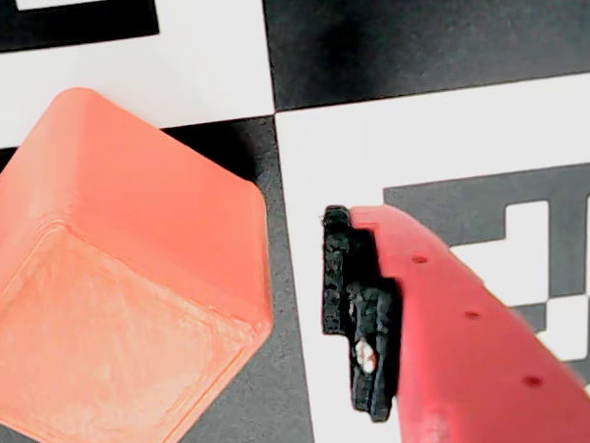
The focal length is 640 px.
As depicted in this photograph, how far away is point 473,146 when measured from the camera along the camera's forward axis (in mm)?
100

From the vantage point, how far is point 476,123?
9.9 cm

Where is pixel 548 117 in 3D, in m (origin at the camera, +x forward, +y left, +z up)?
(0.099, -0.040, 0.017)

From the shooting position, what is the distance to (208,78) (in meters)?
0.09

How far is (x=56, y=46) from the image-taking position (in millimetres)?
89

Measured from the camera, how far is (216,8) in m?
0.09

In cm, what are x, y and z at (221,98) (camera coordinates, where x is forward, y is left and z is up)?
(9.4, 1.1, 1.8)

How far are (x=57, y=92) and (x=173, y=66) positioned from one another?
0.02m

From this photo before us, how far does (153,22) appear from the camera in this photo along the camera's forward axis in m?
0.09

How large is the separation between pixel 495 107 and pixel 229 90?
0.135 ft

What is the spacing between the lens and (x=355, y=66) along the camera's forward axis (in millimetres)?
94

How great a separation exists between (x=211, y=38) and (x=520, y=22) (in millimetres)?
46

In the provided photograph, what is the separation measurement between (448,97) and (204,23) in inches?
1.50

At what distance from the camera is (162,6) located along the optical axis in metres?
0.09

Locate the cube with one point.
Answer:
(123, 277)
